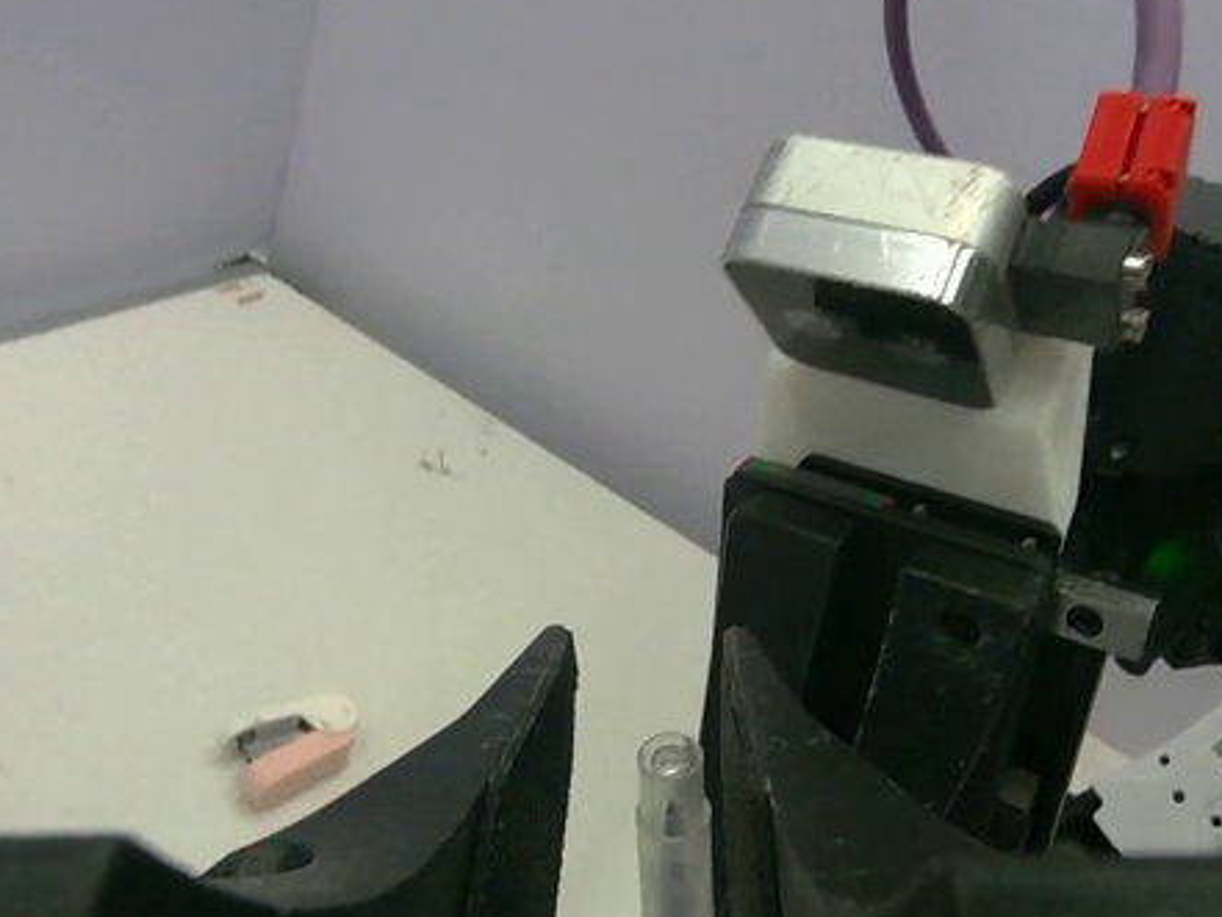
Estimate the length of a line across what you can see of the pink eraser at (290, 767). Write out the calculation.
Real size ~ 5.8 cm
Opposite edges: (242, 794), (352, 735)
Size in pixels = sqrt((352 - 242)**2 + (794 - 735)**2) = 125 px
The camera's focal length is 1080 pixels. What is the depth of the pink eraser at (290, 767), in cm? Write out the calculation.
Distance = focal length * real size / size in pixels = 1080 * 5.8 / 125 = 50.1 cm
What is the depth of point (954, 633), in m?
0.172
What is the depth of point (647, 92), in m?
0.772
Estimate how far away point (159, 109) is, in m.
0.770
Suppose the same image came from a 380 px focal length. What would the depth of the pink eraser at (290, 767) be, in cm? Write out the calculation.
Distance = focal length * real size / size in pixels = 380 * 5.8 / 125 = 17.6 cm
